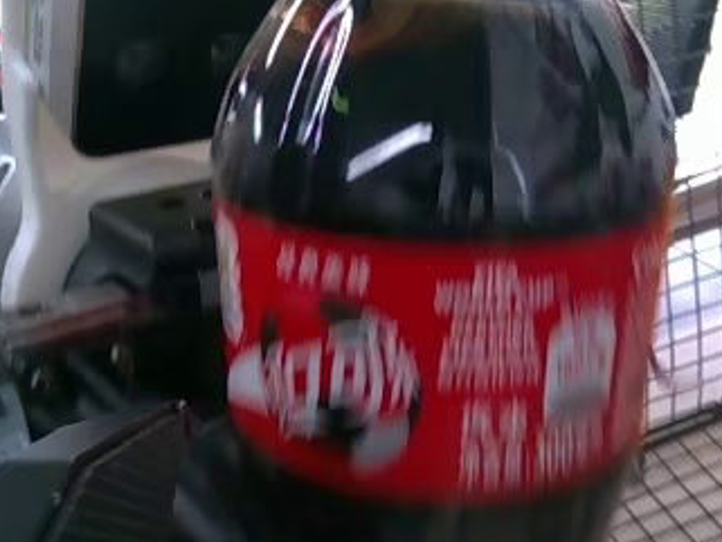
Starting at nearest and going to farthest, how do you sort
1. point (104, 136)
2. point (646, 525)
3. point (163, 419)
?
point (163, 419), point (104, 136), point (646, 525)

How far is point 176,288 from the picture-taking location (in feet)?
0.539

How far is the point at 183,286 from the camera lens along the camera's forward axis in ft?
0.541

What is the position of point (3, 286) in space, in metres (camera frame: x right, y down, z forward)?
(-0.072, 0.003, 0.186)

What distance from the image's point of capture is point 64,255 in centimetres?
18.2

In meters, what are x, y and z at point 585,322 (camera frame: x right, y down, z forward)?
(0.026, 0.006, 0.102)

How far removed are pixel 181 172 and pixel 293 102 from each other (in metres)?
0.081

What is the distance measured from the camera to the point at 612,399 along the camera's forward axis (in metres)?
0.108

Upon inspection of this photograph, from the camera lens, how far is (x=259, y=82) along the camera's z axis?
110 millimetres

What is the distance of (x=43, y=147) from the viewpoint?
172 mm

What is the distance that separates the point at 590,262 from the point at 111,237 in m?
0.102

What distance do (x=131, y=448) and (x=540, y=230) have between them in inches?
1.89

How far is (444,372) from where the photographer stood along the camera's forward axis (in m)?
0.101

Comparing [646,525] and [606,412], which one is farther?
[646,525]

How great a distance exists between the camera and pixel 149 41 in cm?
15.6

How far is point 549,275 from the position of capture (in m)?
0.098

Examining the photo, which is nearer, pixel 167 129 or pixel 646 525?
pixel 167 129

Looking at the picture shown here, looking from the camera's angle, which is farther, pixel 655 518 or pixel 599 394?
pixel 655 518

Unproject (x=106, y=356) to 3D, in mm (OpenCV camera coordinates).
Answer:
(-45, 15, 162)

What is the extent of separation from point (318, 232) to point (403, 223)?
0.010m

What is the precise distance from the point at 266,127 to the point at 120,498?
4.8 cm

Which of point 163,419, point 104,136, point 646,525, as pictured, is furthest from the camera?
point 646,525
